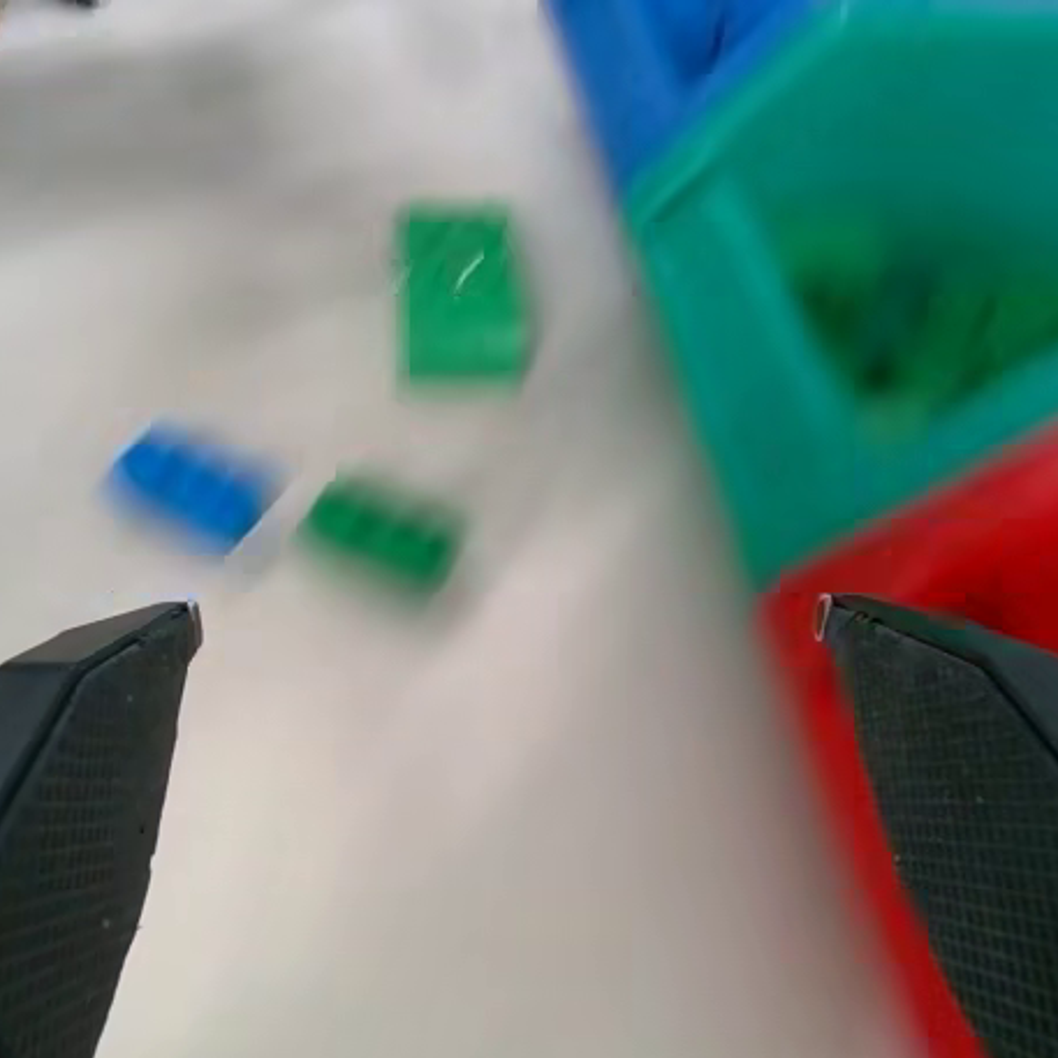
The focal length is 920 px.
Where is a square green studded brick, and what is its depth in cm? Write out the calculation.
Pixel: (461, 283)
Edge pixels: (399, 294), (524, 294)
Size in the image = 524 - 399 = 125 px
Physical size ≈ 3.2 cm
Depth = focal length · physical size / size in the image = 920 · 3.2 / 125 = 23.6 cm
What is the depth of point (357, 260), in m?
0.26
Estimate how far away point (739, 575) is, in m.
0.20
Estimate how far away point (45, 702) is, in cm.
7.0
